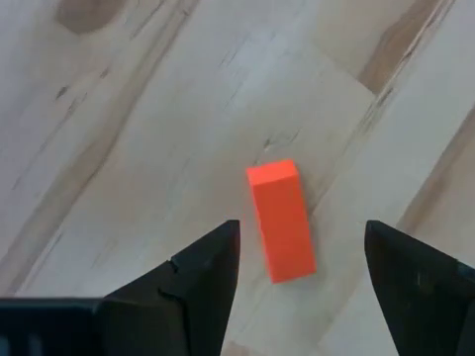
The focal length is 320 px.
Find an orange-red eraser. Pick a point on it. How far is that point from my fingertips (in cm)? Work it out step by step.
Where the fingertips would meet: at (309, 237), depth ≈ 11.0 cm
Orange-red eraser: at (282, 220), depth ≈ 13.4 cm
Ahead = object depth - fingertip depth = 13.4 - 11.0 = 2.4 cm
Right of the fingertips ≈ -0.9 cm
Down from the fingertips ≈ -0.3 cm
Straight-line distance = √(ahead² + right² + down²) = √(2.4² + (-0.9)² + (-0.3)²) = 2.6 cm
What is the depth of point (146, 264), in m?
0.131
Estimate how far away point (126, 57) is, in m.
0.121
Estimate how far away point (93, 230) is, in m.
0.125
